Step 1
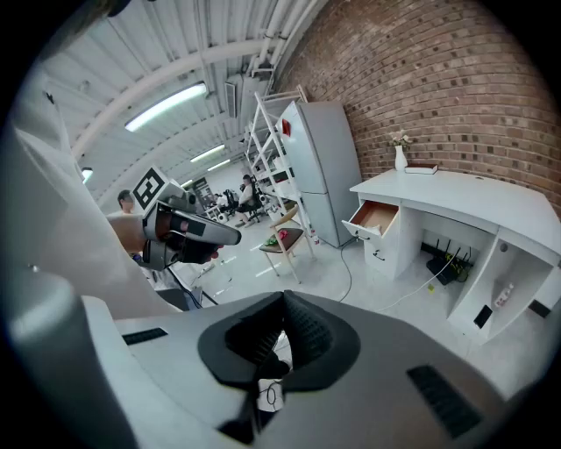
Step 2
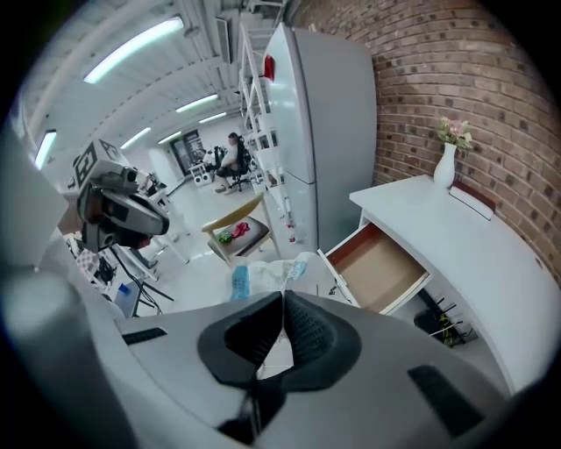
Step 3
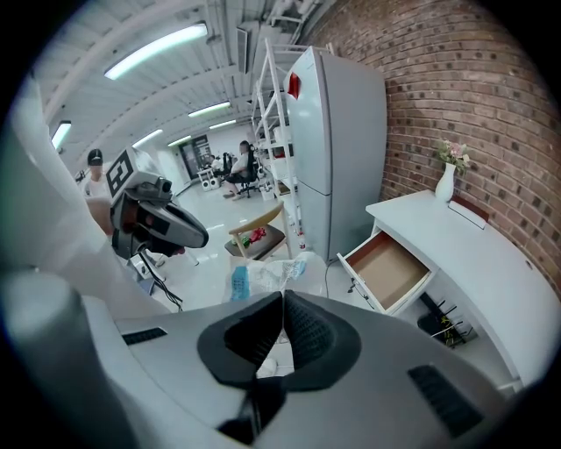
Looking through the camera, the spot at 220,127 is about 4.4 meters away.
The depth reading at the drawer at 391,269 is 0.5 meters.
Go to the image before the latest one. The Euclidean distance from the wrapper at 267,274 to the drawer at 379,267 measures 0.6 meters.
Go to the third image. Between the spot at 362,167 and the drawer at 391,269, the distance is 0.7 meters.
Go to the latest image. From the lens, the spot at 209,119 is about 4.1 meters away.
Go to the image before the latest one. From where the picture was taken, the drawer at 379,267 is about 0.5 meters away.
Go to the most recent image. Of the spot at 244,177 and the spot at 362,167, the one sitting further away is the spot at 244,177.
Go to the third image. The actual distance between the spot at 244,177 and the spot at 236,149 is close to 3.0 meters.
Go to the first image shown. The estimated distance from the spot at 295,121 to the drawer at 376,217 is 1.1 meters.
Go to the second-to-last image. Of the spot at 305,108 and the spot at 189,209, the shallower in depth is the spot at 305,108.
